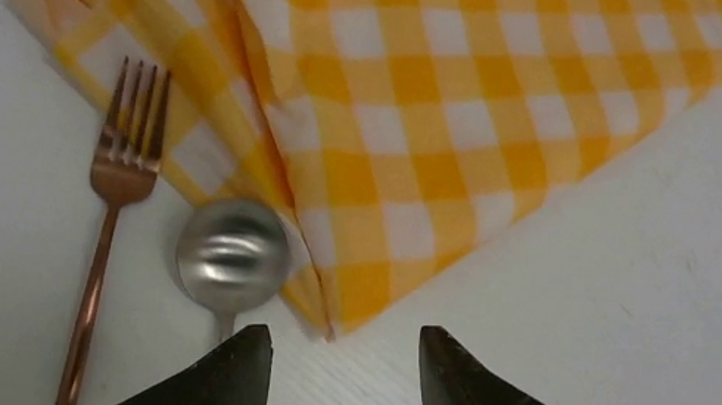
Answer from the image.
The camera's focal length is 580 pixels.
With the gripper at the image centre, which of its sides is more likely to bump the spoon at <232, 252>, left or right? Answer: left
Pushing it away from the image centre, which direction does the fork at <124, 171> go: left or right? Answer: left
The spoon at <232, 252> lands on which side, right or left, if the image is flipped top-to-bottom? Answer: left
